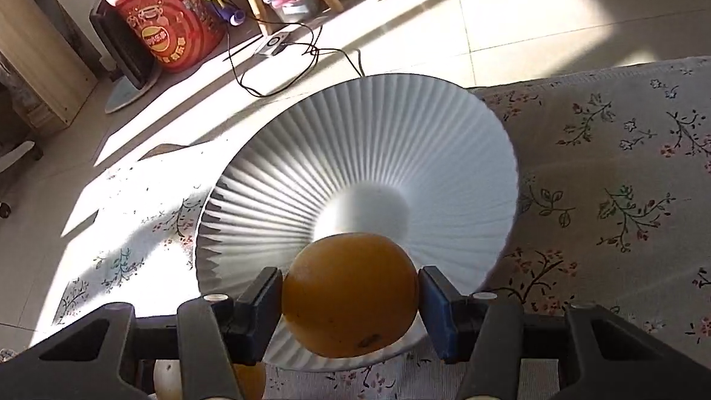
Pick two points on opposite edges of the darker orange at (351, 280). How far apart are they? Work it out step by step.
Real size: about 4.0 cm
Edge pixels: (351, 233), (351, 358)
Size in the image = 358 - 233 = 125 px
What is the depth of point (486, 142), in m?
0.25
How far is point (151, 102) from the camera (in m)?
1.31
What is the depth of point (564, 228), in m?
0.23
